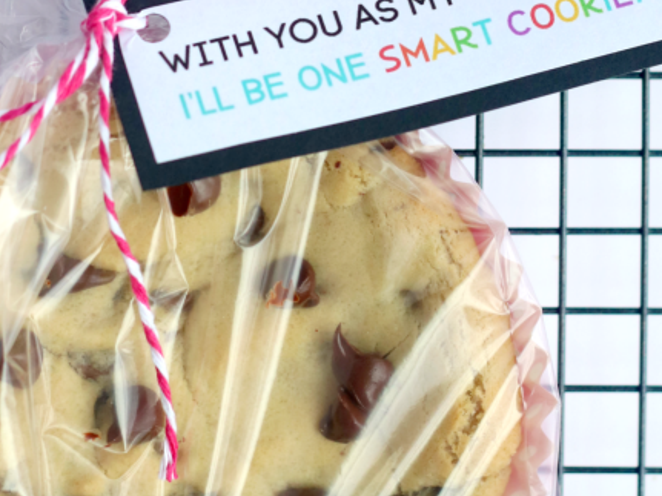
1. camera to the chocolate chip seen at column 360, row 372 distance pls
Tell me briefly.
Maybe 21.7 centimeters.
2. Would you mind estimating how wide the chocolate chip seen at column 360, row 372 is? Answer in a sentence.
I'd put it at 0.8 centimeters.
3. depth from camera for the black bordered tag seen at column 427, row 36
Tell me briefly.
Looks like 22.0 centimeters.
